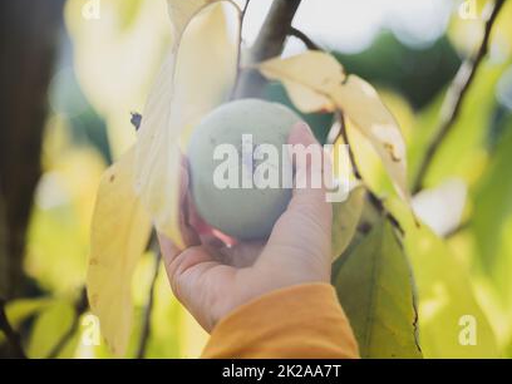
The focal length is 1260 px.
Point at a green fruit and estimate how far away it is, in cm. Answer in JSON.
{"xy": [240, 200], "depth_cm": 69.5}
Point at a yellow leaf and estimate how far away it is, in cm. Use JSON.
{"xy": [180, 102], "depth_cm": 70.0}
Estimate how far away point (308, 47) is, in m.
0.751
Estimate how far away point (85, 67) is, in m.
0.915
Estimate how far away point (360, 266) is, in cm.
78.1
